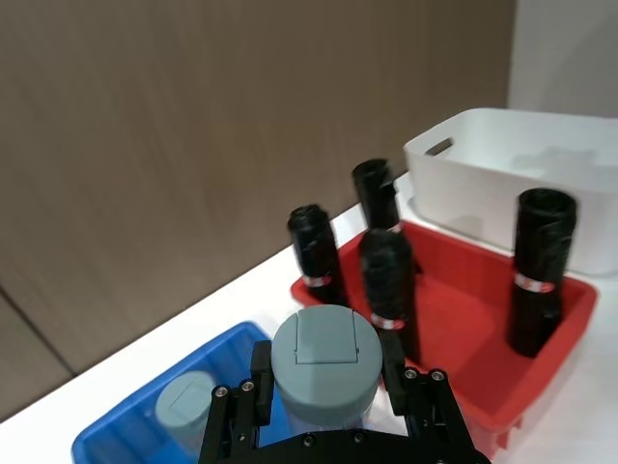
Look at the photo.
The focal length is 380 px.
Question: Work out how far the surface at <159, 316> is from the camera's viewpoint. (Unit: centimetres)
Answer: 50.3 centimetres

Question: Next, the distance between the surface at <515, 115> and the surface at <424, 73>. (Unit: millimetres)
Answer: 181 millimetres

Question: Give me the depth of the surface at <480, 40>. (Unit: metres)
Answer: 0.757 metres

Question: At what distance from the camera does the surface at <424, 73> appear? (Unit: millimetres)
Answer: 685 millimetres

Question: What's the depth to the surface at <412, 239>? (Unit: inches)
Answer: 18.3 inches

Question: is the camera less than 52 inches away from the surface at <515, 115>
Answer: Yes

